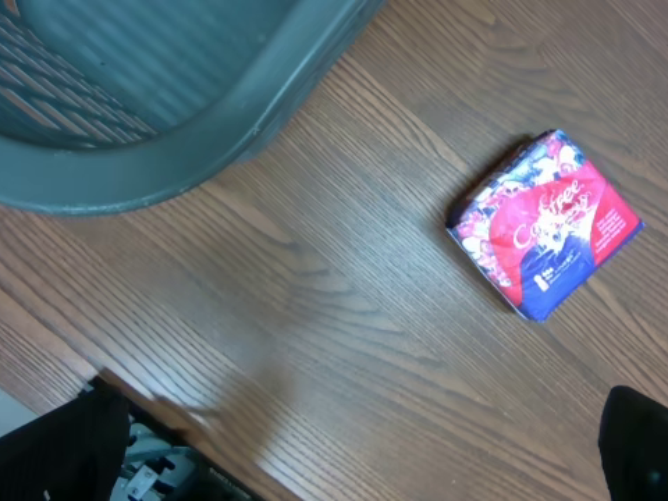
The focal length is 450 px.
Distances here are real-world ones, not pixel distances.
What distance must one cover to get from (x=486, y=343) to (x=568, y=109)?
0.789 ft

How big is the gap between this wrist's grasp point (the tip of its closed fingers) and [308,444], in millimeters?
365

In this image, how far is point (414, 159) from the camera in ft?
1.375

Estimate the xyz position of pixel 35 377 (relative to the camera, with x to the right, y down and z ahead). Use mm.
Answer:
(-265, 113, 411)

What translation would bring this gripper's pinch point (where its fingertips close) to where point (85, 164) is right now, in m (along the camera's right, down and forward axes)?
(-0.102, -0.068, 0.088)

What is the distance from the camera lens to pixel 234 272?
0.416 m

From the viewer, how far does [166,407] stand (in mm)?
420

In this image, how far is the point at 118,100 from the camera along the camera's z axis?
0.399 meters

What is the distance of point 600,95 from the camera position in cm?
42.7

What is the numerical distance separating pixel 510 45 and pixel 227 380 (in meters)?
0.411

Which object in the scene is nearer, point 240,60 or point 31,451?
point 31,451

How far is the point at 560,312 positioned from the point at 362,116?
0.270 m

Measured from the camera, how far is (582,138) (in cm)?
42.7

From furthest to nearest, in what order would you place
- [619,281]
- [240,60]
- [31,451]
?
[619,281]
[240,60]
[31,451]

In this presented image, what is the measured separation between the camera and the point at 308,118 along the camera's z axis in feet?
1.353

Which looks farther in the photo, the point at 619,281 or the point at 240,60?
the point at 619,281

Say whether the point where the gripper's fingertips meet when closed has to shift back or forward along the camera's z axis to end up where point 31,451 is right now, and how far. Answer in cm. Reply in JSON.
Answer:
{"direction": "back", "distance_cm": 2.7}

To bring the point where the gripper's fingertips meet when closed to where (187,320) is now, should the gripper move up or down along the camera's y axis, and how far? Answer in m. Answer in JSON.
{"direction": "down", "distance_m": 0.030}

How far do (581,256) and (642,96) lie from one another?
0.194 meters

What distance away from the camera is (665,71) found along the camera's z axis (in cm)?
42.9

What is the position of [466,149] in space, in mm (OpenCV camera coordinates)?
(126, -95, 422)

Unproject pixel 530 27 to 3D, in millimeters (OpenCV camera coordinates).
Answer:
(188, -213, 420)

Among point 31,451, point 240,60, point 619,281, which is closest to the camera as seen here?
point 31,451

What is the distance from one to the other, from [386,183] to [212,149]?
0.251 metres

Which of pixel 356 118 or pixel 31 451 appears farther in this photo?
pixel 356 118

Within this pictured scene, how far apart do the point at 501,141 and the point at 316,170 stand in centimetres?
17.9

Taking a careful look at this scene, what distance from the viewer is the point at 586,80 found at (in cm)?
42.5
